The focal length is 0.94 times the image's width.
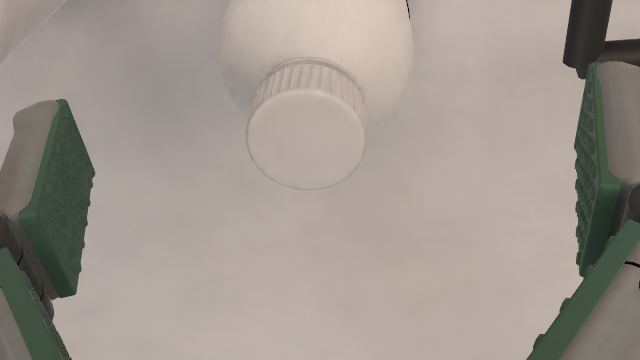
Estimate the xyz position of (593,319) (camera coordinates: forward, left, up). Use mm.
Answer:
(85, -39, -20)

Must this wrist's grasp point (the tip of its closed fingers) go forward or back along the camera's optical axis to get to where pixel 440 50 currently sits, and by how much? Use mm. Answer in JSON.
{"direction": "forward", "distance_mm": 147}

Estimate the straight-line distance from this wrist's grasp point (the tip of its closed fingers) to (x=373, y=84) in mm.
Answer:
17

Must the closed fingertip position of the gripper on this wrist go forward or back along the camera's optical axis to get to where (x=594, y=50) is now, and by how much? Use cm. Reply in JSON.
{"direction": "forward", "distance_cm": 3.2}

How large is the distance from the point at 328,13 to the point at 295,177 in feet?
0.139

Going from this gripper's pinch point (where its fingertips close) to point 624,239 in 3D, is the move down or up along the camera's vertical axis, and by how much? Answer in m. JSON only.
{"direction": "down", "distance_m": 0.024}

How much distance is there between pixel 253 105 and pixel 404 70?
0.155 ft

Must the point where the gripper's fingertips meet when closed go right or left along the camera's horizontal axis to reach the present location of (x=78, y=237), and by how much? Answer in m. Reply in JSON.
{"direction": "left", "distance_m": 0.058}

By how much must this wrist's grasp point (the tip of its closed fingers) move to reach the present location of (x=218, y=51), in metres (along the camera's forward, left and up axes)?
(0.011, 0.029, 0.021)

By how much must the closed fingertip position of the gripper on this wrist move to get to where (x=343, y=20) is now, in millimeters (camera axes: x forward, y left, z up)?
(-6, -5, 26)

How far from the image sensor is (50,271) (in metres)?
0.127

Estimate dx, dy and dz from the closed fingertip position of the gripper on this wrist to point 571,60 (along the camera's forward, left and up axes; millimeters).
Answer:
(37, -80, 24)

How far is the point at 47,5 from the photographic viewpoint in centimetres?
20.2

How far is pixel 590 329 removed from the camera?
0.275 feet

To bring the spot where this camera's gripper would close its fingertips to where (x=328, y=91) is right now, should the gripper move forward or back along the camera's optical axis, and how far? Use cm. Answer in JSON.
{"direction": "back", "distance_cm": 2.7}

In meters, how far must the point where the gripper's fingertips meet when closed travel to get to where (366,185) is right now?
0.203

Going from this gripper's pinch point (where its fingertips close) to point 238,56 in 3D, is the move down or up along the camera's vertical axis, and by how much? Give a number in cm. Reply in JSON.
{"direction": "up", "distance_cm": 1.8}

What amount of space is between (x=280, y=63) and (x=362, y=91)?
21mm

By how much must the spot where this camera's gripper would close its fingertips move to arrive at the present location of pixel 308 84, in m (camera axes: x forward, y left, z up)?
(-0.026, 0.003, 0.006)

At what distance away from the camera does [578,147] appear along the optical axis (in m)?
0.146
